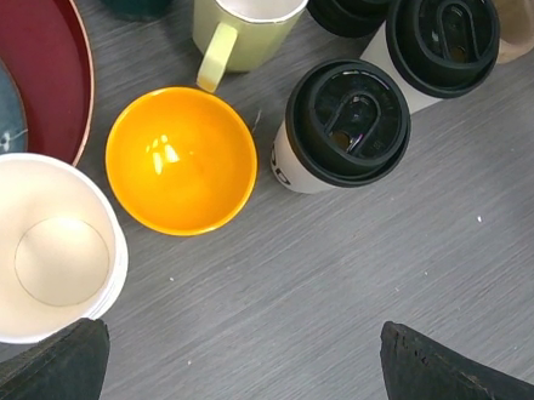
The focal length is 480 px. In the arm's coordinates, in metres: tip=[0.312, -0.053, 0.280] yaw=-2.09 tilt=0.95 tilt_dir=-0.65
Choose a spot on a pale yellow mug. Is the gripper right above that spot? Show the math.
Pale yellow mug: at (245, 17)
Spot straight below the gripper: (190, 310)
Offset right in the image ≈ 0.028 m
Offset up in the image ≈ 0.197 m
Image right, in the arm's axes = (cos(yaw), sin(yaw)) = (cos(-2.09), sin(-2.09)) = (-0.496, -0.868)
Image up, in the arm's axes = (-sin(yaw), cos(yaw)) = (0.868, -0.496)
Move = offset right · image right + offset up · image up = 0.028 · (-0.496, -0.868) + 0.197 · (0.868, -0.496) = (0.157, -0.122) m
Goal = tip + move = (0.312, -0.053) + (0.157, -0.122) = (0.469, -0.175) m
Distance to move = √(0.157² + (-0.122)²) = 0.199 m
Lined up (within 0.02 m)? 0.199 ≥ 0.02, so no
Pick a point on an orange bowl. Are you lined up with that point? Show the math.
Orange bowl: at (181, 148)
Spot straight below the gripper: (190, 310)
Offset right in the image ≈ -0.009 m
Offset up in the image ≈ 0.133 m
Image right, in the arm's axes = (cos(yaw), sin(yaw)) = (cos(-2.09), sin(-2.09)) = (-0.496, -0.868)
Image up, in the arm's axes = (-sin(yaw), cos(yaw)) = (0.868, -0.496)
Move = offset right · image right + offset up · image up = -0.009 · (-0.496, -0.868) + 0.133 · (0.868, -0.496) = (0.120, -0.058) m
Goal = tip + move = (0.312, -0.053) + (0.120, -0.058) = (0.432, -0.111) m
Distance to move = √(0.120² + (-0.058)²) = 0.133 m
Lined up (within 0.02 m)? 0.133 ≥ 0.02, so no
